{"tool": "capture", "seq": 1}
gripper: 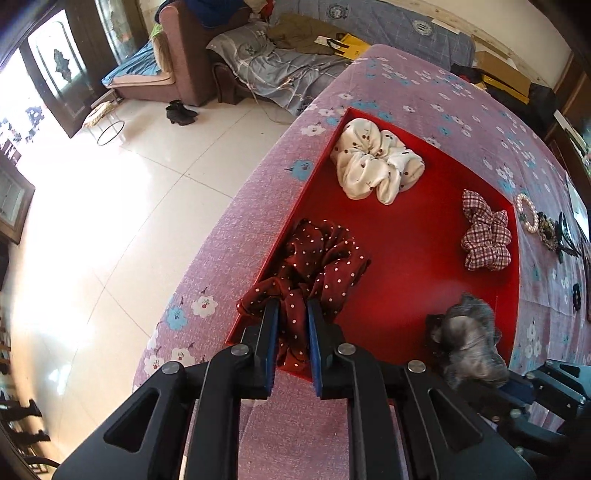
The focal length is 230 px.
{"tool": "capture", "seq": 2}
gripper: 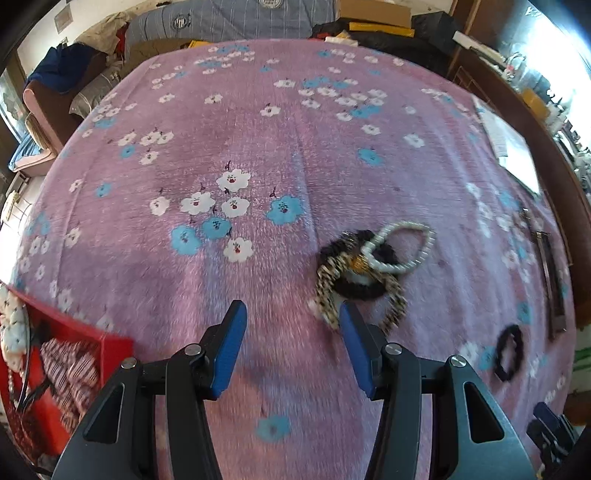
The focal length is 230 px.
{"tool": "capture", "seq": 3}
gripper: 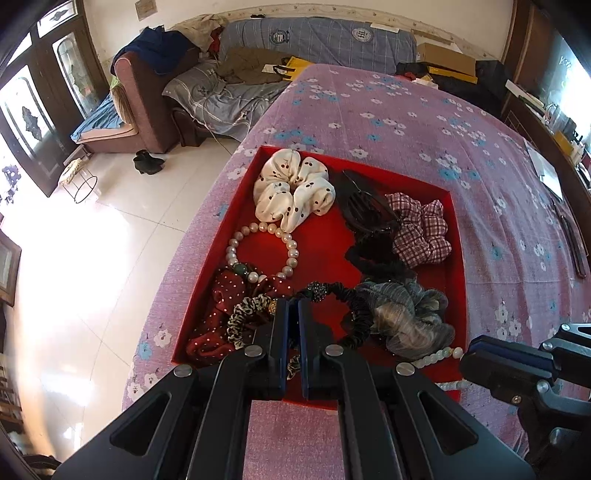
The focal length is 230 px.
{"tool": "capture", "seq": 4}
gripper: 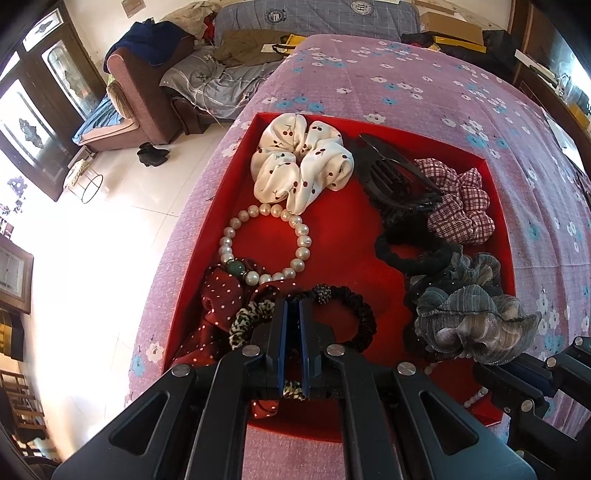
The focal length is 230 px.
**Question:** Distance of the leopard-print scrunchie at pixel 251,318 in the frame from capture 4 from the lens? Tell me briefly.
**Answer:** It's about 11.6 cm away.

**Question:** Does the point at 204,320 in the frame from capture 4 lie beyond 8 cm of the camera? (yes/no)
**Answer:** yes

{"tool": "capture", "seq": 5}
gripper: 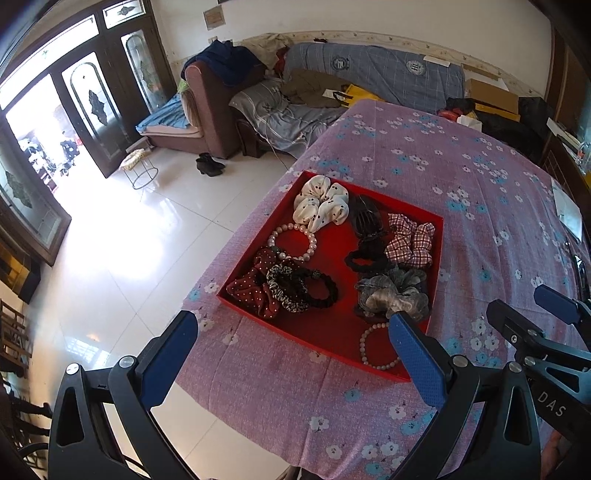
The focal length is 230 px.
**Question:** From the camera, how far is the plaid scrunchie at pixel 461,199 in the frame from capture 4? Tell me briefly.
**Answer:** I'd say 15.0 cm.

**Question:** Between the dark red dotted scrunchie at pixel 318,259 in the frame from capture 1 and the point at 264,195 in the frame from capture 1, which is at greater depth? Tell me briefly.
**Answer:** The point at 264,195 in the frame from capture 1 lies farther out.

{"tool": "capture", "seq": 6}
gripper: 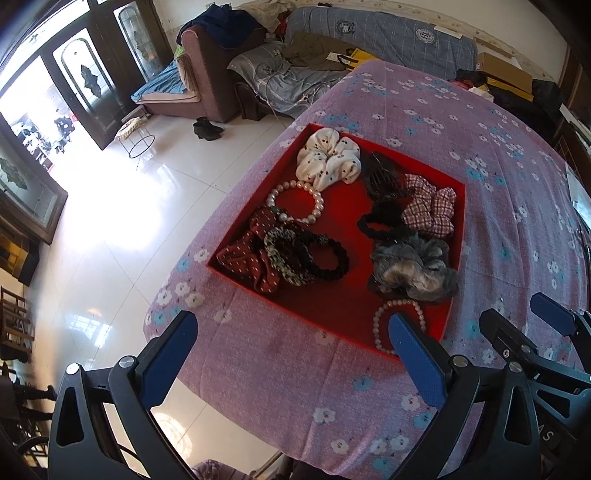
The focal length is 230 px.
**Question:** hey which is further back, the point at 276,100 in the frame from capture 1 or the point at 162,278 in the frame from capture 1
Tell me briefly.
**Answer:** the point at 276,100 in the frame from capture 1

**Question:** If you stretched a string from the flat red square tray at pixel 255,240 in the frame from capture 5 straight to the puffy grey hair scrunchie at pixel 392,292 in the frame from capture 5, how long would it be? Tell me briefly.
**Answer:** 17.6 cm or so.

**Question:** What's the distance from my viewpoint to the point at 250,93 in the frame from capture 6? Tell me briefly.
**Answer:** Roughly 138.5 cm from the viewpoint.

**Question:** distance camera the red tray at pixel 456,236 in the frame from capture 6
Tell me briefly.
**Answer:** Around 21.2 cm.

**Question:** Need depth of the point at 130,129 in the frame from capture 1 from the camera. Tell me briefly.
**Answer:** Depth: 140.1 cm.

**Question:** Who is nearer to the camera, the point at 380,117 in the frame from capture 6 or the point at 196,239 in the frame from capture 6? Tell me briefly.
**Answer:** The point at 196,239 in the frame from capture 6 is closer to the camera.

